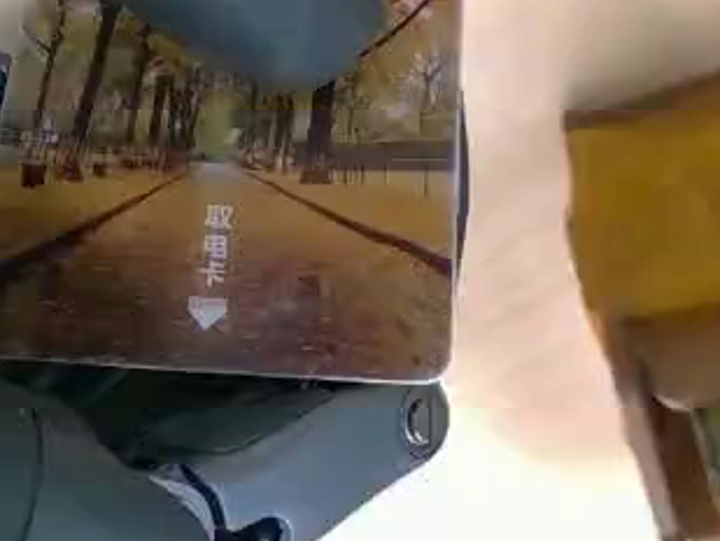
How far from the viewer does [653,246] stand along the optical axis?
0.200 meters

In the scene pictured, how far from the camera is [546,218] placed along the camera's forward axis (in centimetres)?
24.8

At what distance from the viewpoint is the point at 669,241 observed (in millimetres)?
200

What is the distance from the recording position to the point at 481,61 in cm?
21.5

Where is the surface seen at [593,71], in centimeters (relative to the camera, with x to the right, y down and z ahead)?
(5.1, -4.4, 21.7)

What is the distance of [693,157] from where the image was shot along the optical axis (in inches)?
8.21

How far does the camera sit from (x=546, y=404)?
30.7 cm

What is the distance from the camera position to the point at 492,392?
0.989ft

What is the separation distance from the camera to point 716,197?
0.658 feet

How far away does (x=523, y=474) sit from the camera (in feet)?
1.112

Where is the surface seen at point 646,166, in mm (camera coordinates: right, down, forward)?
(61, -22, 213)
